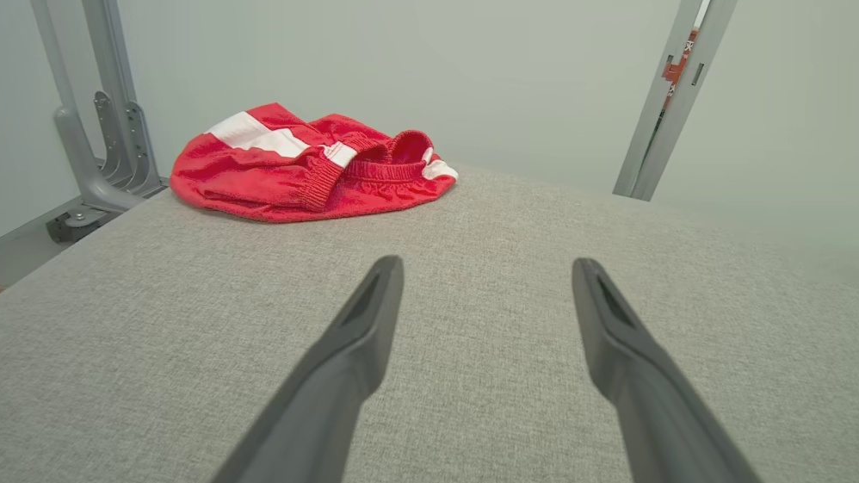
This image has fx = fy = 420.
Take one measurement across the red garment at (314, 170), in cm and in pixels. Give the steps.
Real size ≈ 25.6 cm
Endpoints: (185, 147), (443, 193)
Apparent size = sqrt((443 - 185)^2 + (193 - 147)^2) = 262 px
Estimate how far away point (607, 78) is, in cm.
69.6
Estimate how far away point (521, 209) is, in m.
0.397
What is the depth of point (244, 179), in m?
0.334
